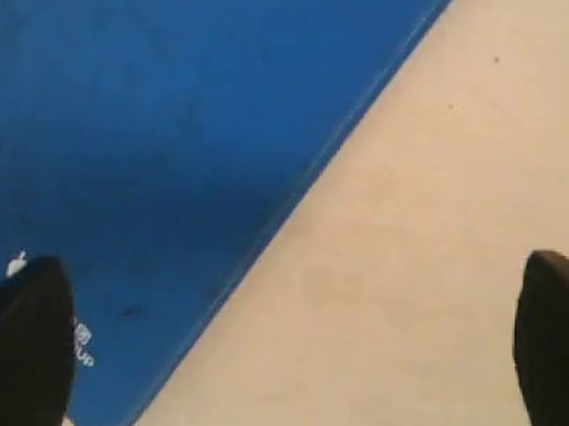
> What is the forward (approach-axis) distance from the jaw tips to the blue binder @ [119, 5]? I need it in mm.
78 millimetres
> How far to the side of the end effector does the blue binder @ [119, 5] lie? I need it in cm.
4.1 centimetres to the left
